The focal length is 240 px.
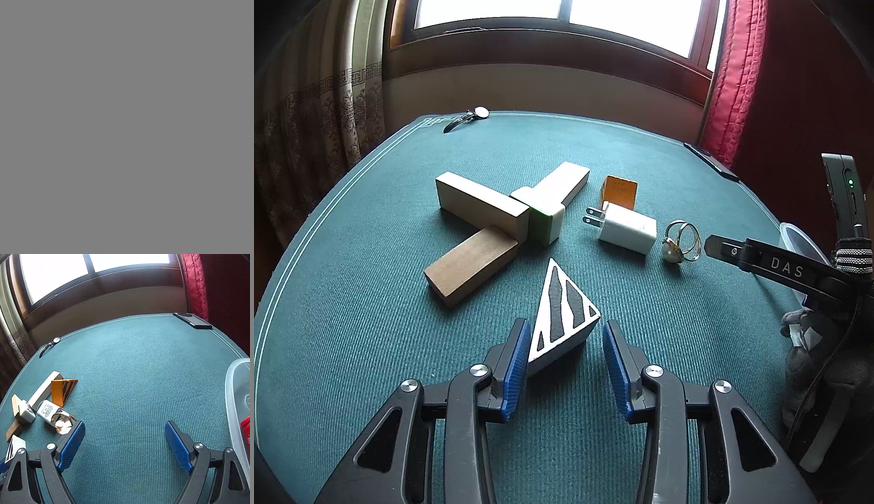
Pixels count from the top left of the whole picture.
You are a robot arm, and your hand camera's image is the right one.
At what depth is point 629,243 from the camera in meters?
0.18

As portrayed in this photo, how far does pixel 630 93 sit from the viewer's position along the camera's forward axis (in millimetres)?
561

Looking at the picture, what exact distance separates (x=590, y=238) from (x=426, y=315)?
132 mm

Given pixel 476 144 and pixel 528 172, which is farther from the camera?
pixel 476 144

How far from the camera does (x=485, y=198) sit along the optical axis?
0.15 metres

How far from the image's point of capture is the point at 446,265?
0.13 meters

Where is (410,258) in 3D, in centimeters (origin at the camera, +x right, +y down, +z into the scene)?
(-11.1, -0.3, 14.7)

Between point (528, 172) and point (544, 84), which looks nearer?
point (528, 172)

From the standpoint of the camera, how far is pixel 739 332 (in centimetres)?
14.8

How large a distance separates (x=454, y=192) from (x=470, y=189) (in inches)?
0.64

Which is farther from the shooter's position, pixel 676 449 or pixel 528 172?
pixel 528 172

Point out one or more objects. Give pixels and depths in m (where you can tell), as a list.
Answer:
- white-and-green tile (544, 223): 0.159 m
- wristwatch (467, 117): 0.349 m
- pearl (677, 242)
- white plug charger (628, 229): 0.173 m
- orange wedge (618, 191): 0.207 m
- green table cloth (370, 348): 0.099 m

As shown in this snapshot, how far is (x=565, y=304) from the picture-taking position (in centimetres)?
11.2

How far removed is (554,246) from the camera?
0.18 metres

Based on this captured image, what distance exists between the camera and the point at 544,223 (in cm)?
15.9

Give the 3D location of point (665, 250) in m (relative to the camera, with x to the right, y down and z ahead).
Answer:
(0.081, -0.010, 0.180)

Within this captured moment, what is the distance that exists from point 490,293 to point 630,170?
249 millimetres

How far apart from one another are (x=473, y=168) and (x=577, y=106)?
50.8 centimetres
